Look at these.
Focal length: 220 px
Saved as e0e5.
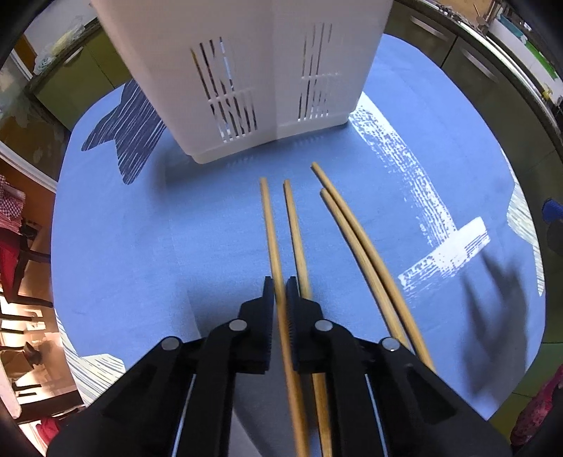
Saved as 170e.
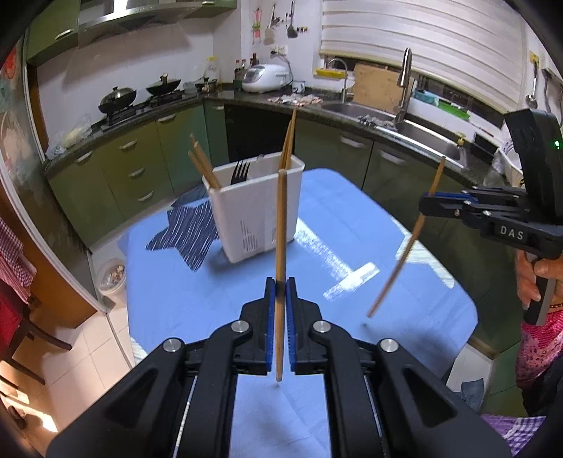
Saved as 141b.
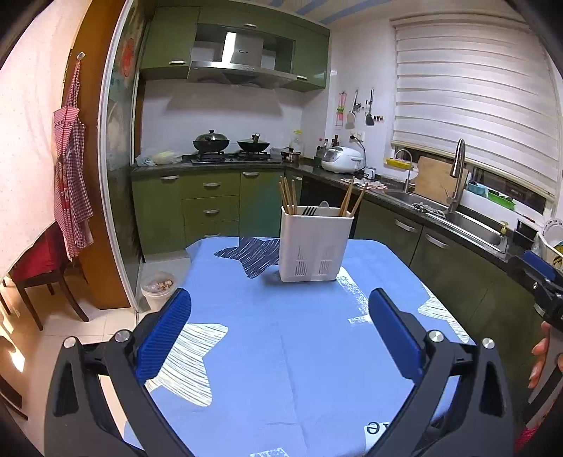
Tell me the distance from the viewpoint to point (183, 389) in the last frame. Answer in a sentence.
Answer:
Point (183, 389) in the last frame sits about 212 millimetres away.
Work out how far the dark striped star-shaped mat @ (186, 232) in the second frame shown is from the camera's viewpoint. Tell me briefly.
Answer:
Depth: 433 millimetres.
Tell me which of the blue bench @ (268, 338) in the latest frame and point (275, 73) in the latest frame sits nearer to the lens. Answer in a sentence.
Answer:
The blue bench @ (268, 338) in the latest frame is nearer.
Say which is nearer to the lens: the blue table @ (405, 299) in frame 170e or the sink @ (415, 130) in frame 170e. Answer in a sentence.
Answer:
The nearer one is the blue table.
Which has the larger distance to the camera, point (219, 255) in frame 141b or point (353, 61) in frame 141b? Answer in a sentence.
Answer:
I think point (353, 61) in frame 141b.
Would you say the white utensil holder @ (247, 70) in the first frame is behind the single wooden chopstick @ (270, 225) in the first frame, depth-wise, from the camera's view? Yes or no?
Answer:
No.
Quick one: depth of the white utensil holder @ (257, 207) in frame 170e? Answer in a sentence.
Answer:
It's roughly 315 millimetres from the lens.
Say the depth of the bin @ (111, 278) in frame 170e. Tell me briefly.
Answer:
Around 957 millimetres.
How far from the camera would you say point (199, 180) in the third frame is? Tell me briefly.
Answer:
Maybe 1548 millimetres.
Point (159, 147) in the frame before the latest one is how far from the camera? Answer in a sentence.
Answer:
I'd say 1310 millimetres.
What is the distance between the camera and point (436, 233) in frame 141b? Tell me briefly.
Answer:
Roughly 738 millimetres from the viewpoint.
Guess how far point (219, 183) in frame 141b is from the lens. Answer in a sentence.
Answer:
Point (219, 183) in frame 141b sits about 1625 millimetres away.
